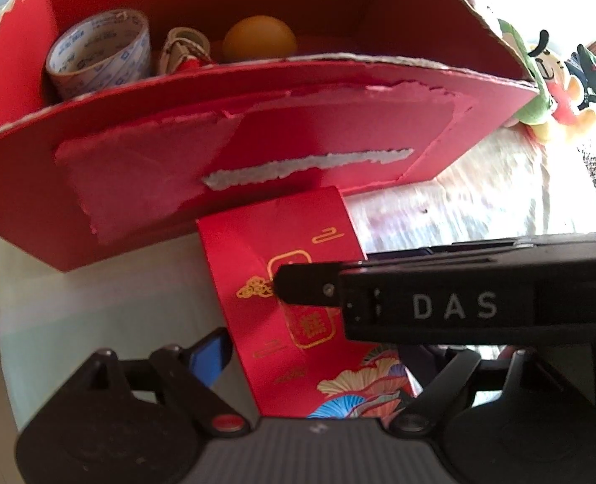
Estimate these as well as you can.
how much behind the spot at pixel <211, 180> is the small spool @ <186, 49>
[metres]

About 0.047 meters.

how much behind the spot at pixel <103, 254> is the tape roll @ <98, 53>
[metres]

About 0.029 meters.

how much behind the orange ball @ <259, 34> is the spot at pixel <553, 136>
[metres]

About 0.093 meters.

how much behind the spot at pixel <207, 114> is the spot at pixel <185, 179>
[metres]

About 0.033 meters.

The spot at pixel <89, 268> — depth? [metres]

About 0.167 meters.

If you measured straight from the small spool @ <186, 49> to the tape roll @ <98, 53> with a ruler, what would you get? [metres]

About 0.102 meters.

Measure how far the spot at pixel <89, 268> and the orange ball @ <259, 34> are from each other. [metres]

About 0.195 meters.

Give me the depth of the spot at pixel <110, 218>. [metres]

About 0.126 meters.

